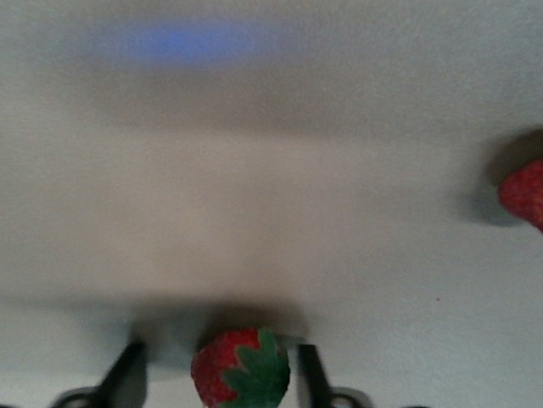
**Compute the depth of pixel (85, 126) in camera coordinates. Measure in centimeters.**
Around 10.3 cm.

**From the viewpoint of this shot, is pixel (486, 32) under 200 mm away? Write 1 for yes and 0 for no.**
1

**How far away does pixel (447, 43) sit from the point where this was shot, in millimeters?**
Around 101 mm.

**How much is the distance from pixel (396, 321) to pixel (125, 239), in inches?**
Around 3.8 in.

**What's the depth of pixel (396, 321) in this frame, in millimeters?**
Around 145 mm.

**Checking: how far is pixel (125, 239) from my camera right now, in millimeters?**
Around 121 mm.

